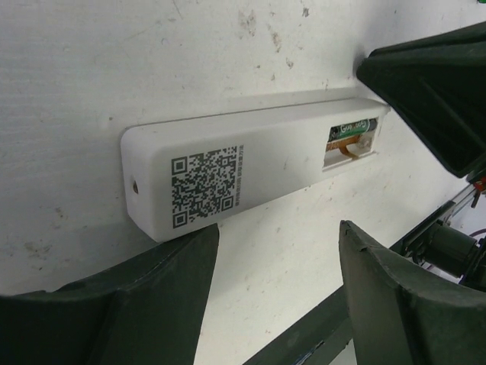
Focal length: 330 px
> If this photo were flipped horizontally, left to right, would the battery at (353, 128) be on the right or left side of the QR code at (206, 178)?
Left.
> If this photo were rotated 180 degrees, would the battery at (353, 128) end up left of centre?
Yes.
